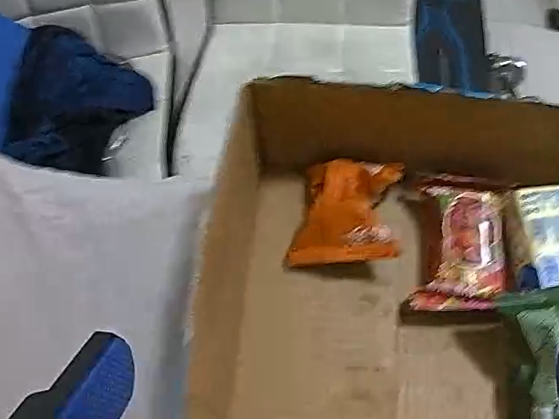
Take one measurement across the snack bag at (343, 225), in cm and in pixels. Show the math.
Real span ≈ 7.4 cm
Endpoints: (341, 263), (347, 159)
Span in the image = √((347 − 341)² + (263 − 159)²) = 104 px
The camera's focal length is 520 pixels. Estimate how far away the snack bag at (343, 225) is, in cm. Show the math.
Depth = focal length × real span ÷ span in the image = 520 × 7.4 ÷ 104 = 37.0 cm
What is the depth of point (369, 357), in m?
0.354
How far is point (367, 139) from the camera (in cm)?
38.9
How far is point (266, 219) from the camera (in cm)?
40.5
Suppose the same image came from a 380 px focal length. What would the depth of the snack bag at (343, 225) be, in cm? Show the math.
Depth = focal length × real span ÷ span in the image = 380 × 7.4 ÷ 104 = 27.0 cm
